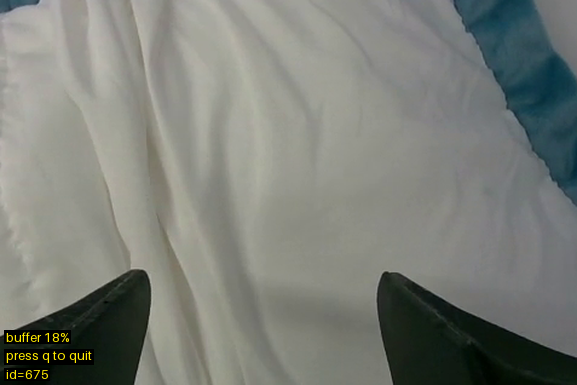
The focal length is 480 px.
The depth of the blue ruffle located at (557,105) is 9.5 inches.
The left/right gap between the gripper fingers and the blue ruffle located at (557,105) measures 6.0 inches right.
